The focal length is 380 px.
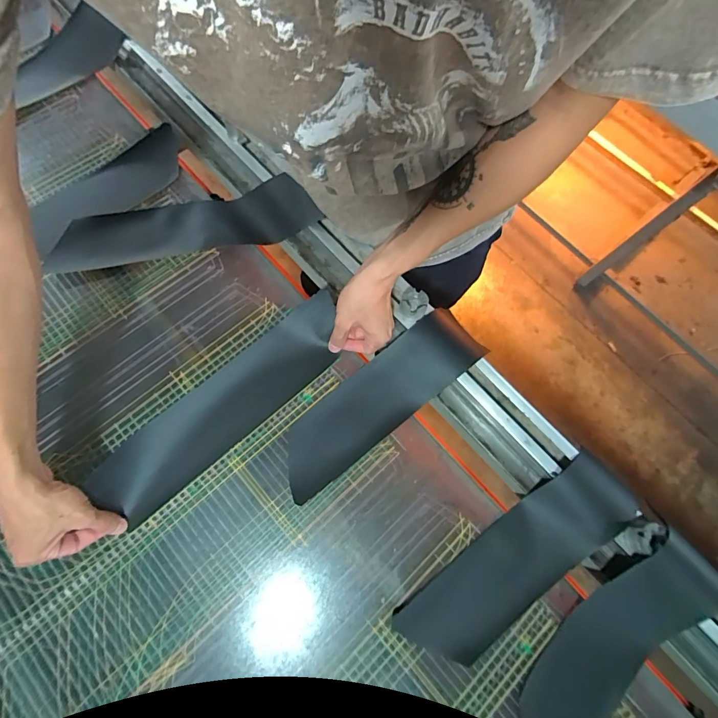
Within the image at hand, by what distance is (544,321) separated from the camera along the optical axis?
56.01 inches

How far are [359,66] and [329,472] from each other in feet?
1.360

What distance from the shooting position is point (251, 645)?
0.428 m

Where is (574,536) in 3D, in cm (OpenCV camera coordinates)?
(25.9, 21.3, 45.5)

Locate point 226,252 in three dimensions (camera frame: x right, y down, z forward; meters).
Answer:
(-0.200, -0.161, 0.572)

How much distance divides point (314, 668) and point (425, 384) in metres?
0.351

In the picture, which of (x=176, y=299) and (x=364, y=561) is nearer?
(x=364, y=561)

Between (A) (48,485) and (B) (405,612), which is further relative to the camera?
(B) (405,612)

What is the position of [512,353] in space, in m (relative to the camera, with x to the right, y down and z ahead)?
(0.572, -0.020, 1.409)

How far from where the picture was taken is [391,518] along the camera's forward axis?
0.474 meters

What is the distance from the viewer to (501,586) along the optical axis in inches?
17.91

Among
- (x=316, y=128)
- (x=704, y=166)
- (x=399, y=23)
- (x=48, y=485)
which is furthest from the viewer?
(x=704, y=166)

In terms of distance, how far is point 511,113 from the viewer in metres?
0.306

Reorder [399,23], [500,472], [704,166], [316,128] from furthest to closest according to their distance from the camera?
[704,166], [500,472], [316,128], [399,23]

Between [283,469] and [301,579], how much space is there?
129mm

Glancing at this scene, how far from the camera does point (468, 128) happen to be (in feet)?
1.141

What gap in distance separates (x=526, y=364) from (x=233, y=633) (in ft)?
4.140

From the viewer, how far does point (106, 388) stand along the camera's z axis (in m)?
0.505

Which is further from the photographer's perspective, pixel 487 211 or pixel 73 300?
pixel 73 300

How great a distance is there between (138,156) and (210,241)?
199mm

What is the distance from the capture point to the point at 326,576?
0.449 metres

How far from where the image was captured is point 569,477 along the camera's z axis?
47.9cm

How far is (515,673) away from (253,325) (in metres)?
0.531
